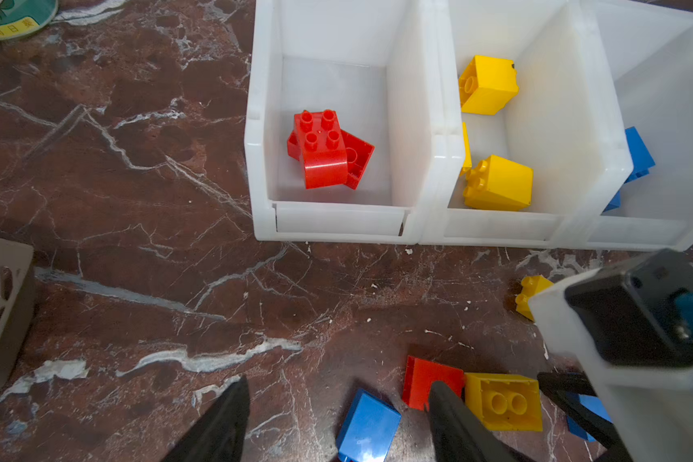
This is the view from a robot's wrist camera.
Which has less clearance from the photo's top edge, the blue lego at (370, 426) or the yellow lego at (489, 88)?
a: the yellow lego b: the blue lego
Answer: a: the yellow lego
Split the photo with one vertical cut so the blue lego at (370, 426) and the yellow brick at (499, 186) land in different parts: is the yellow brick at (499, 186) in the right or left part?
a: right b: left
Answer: a: right
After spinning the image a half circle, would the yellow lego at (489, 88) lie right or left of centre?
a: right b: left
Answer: b: left
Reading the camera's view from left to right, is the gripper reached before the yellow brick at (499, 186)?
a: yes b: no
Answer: a: yes
